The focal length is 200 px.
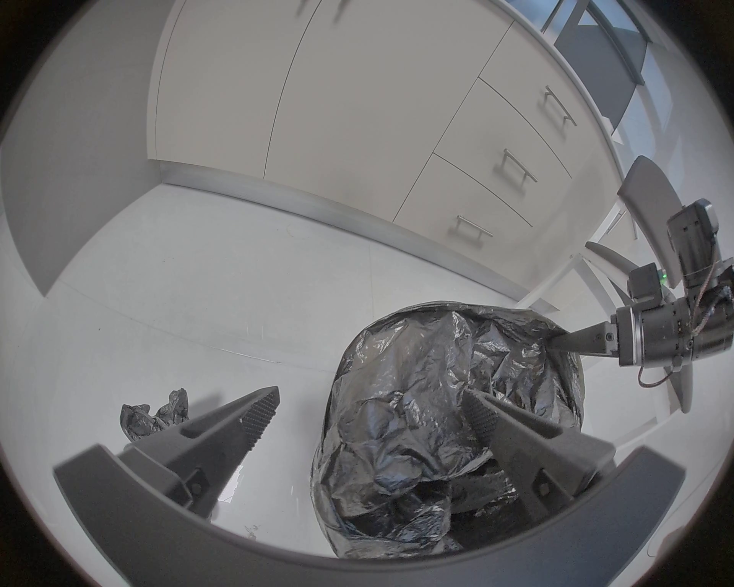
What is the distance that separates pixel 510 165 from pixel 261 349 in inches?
28.57

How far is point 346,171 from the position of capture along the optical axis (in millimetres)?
444

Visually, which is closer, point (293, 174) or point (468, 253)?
point (293, 174)

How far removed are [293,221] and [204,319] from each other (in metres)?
0.384

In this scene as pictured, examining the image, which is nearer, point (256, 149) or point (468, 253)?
point (256, 149)

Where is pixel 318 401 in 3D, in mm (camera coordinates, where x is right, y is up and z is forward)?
(-76, -170, 285)

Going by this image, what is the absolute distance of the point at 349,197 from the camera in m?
0.497

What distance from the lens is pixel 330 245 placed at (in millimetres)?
553

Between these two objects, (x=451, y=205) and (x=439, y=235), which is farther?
(x=439, y=235)

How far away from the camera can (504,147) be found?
1.217ft

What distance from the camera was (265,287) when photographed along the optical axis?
37.7cm

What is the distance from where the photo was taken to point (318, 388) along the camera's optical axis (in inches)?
11.83

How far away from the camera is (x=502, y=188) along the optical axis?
456 mm

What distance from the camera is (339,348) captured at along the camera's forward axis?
0.363 m

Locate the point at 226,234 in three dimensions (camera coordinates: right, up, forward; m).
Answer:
(-0.347, 0.148, 0.418)

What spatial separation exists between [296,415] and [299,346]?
11.7cm

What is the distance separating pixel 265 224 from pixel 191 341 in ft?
1.203

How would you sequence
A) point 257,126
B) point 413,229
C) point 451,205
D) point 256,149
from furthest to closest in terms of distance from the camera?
point 413,229 → point 451,205 → point 256,149 → point 257,126

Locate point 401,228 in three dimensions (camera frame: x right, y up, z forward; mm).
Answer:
(115, 211, 614)

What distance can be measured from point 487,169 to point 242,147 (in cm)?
63.0

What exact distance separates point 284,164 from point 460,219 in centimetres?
49.5

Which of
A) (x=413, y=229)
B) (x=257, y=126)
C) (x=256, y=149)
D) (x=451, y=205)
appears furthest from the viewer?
(x=413, y=229)

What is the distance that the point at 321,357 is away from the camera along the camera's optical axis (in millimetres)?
337
